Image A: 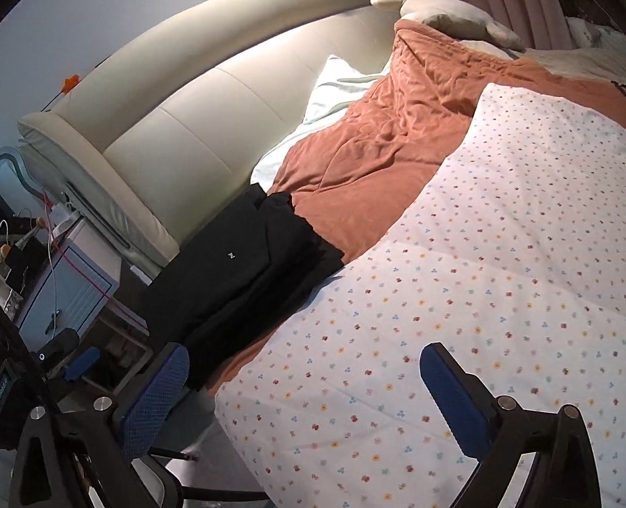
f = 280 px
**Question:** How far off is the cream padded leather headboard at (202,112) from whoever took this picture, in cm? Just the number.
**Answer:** 70.0

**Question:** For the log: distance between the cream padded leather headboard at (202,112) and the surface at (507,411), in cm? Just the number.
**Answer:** 86.7

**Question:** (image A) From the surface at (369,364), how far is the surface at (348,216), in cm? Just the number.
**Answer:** 25.9

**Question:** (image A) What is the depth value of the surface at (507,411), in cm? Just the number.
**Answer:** 5.9

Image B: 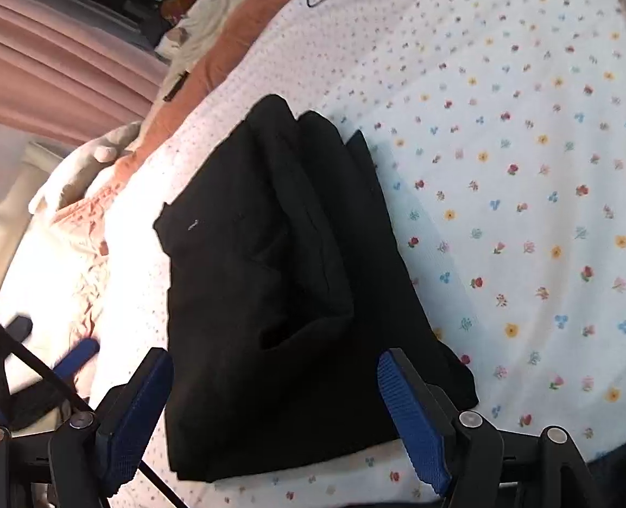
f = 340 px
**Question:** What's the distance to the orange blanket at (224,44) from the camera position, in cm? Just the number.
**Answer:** 77.9

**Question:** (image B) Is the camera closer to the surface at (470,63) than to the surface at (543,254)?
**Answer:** Nope.

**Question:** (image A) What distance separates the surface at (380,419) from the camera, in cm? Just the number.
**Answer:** 22.3

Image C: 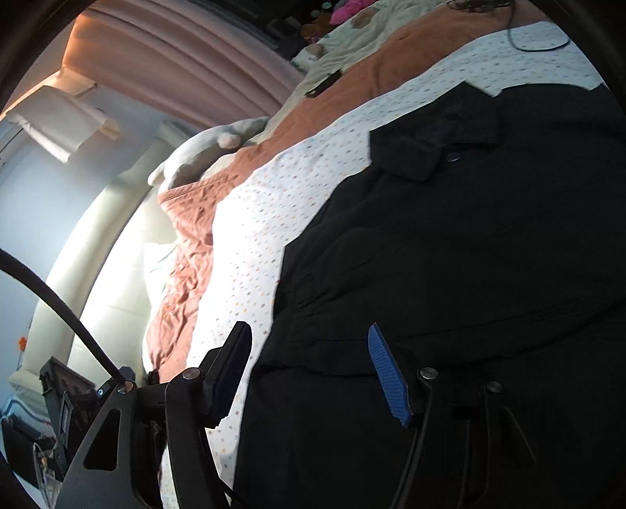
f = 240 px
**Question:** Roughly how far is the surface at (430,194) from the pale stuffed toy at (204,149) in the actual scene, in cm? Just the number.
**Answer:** 89.0

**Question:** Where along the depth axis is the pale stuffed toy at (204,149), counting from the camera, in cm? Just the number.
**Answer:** 80.1

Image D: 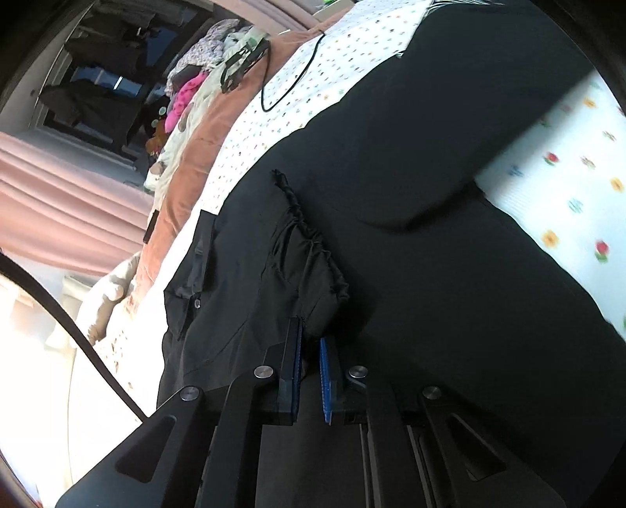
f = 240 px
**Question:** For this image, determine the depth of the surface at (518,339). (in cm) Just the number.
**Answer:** 6.5

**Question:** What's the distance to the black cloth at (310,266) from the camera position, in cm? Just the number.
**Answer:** 13.3

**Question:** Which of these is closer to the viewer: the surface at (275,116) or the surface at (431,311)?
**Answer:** surface at (431,311)

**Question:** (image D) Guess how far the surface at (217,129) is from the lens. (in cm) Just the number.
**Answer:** 43.3

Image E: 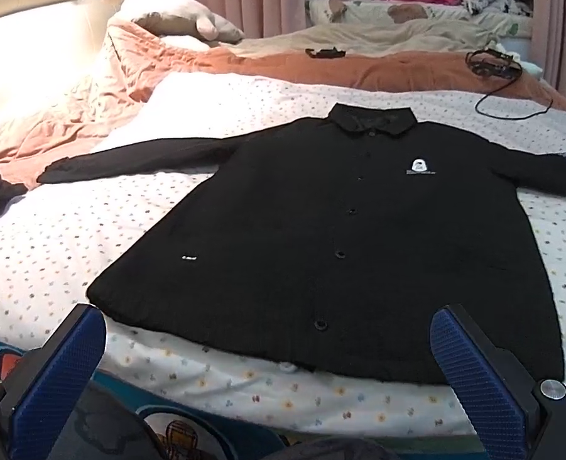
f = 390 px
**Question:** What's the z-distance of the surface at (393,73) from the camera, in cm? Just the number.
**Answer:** 101.5

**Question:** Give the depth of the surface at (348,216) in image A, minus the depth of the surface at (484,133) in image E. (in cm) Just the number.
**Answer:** -31.0

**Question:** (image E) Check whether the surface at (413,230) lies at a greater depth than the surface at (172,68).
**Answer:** Nope.

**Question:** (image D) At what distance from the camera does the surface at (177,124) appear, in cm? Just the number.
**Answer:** 105.0

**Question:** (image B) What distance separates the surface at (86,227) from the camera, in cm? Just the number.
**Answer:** 100.3

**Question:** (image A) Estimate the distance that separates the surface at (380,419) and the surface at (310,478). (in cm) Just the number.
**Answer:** 8.8

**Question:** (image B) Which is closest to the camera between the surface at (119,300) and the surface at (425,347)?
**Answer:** surface at (425,347)

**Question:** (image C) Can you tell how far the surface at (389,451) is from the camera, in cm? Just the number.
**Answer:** 12.9

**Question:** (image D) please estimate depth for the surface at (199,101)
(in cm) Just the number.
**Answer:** 66.6

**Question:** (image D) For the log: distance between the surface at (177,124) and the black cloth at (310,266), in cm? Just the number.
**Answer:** 143.2

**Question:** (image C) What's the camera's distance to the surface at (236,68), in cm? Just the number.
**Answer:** 88.8

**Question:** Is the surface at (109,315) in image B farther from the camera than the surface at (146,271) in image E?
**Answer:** Yep.

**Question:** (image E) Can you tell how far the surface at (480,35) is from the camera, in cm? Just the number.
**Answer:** 124.1

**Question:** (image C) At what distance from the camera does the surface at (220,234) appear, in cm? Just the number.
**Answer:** 61.2

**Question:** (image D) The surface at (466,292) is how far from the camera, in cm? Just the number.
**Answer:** 8.5

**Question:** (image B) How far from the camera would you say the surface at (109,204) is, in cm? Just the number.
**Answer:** 103.2

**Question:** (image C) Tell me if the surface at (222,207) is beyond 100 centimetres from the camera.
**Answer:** Nope.

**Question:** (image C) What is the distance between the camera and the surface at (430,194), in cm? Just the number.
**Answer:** 19.2

